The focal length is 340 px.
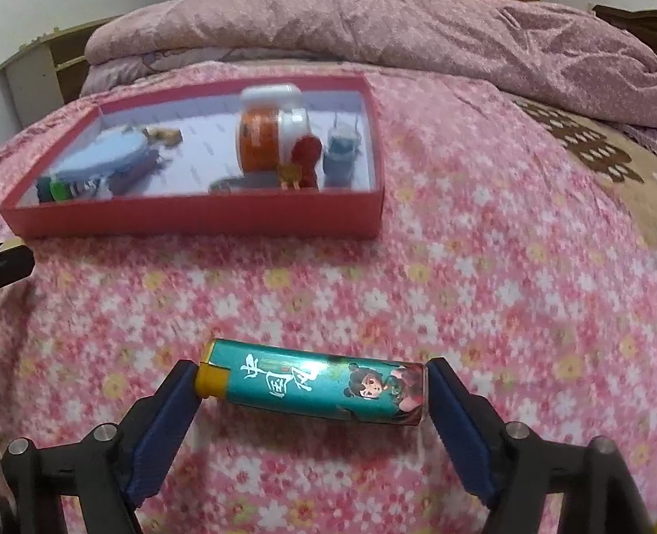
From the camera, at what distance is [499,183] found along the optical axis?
0.623ft

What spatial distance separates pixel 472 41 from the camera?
1.619ft

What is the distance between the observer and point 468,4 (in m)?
0.497

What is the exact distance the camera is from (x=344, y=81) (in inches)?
10.36

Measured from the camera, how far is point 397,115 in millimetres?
252

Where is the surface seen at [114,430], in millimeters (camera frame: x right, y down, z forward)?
(-55, 42, 66)

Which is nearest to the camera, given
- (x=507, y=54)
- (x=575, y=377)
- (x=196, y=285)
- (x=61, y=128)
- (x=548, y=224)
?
(x=575, y=377)

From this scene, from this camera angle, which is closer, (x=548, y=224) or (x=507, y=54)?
(x=548, y=224)

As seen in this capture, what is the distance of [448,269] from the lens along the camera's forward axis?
0.538 feet

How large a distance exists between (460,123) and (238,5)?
2.045 ft

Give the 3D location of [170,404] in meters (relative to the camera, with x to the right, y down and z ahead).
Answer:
(-0.046, 0.040, 0.084)

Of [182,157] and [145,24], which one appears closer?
[182,157]

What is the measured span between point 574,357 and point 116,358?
21.7 cm

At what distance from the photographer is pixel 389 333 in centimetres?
14.4

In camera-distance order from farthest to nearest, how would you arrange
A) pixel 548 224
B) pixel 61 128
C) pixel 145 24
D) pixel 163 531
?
pixel 145 24 → pixel 61 128 → pixel 548 224 → pixel 163 531

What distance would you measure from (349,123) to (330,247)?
0.139m

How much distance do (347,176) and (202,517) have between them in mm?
184

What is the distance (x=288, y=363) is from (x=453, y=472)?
0.254ft

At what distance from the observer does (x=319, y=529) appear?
95mm

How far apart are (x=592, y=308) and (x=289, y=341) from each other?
161mm

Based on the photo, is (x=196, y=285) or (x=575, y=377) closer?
(x=575, y=377)

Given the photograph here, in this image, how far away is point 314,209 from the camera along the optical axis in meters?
0.161

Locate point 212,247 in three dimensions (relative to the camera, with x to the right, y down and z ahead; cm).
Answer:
(-6.3, -1.1, 17.5)
